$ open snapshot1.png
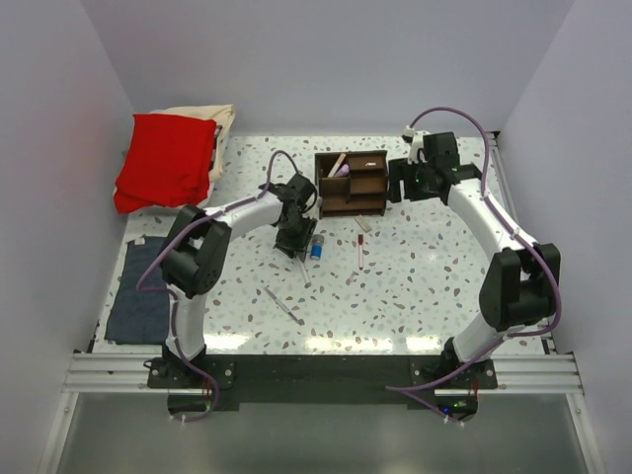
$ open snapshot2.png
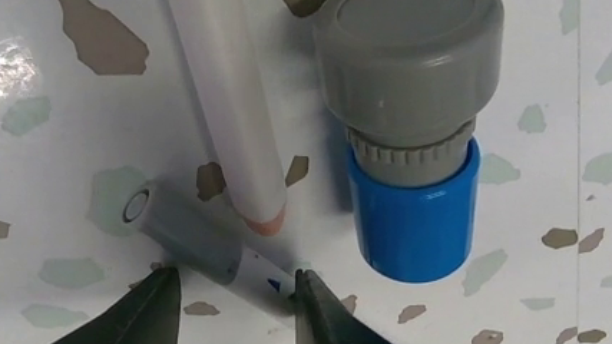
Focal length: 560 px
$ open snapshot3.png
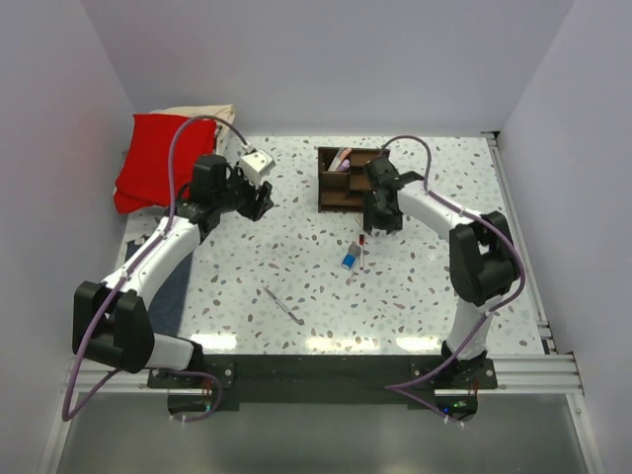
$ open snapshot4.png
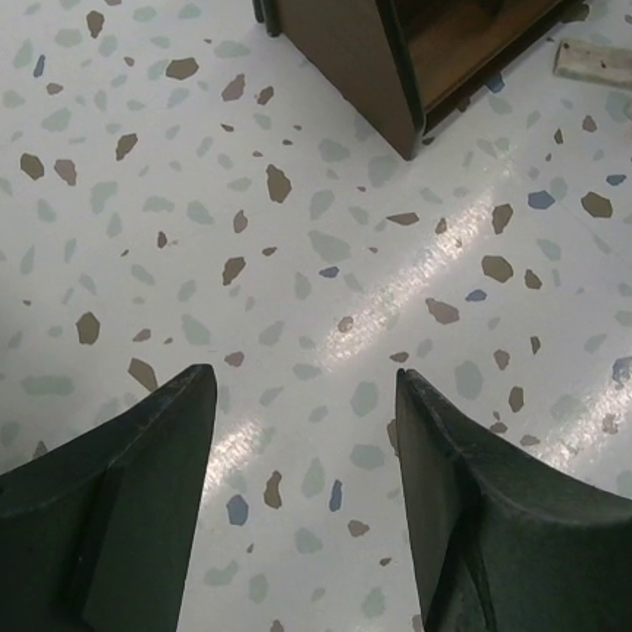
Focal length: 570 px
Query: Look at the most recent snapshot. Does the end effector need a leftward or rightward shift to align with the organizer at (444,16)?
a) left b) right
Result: b
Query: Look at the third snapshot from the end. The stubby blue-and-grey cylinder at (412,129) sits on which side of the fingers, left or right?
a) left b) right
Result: b
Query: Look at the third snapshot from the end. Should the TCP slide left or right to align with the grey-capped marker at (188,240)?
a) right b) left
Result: b
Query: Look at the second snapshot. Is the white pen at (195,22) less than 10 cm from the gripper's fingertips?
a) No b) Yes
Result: b
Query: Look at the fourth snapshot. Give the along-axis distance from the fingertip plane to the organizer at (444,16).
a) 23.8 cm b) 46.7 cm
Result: a
